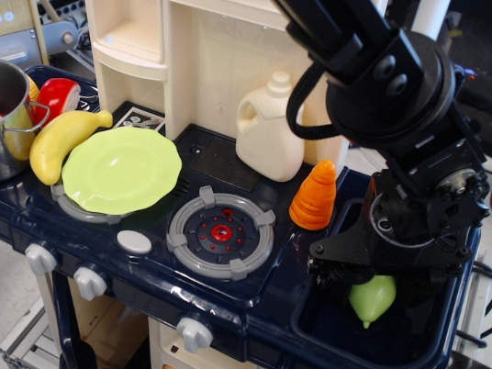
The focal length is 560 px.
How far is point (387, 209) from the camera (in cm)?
31.9
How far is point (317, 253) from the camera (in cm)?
36.6
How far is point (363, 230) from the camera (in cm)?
37.2
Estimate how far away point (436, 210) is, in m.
0.273
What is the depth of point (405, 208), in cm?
29.8
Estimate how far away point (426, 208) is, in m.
0.289
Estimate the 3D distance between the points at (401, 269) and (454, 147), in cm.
13.5
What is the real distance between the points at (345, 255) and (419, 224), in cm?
7.0
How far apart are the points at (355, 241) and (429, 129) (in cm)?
17.4
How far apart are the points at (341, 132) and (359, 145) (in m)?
0.010
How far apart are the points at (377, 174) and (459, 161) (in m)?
0.098
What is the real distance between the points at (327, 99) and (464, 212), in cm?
11.1
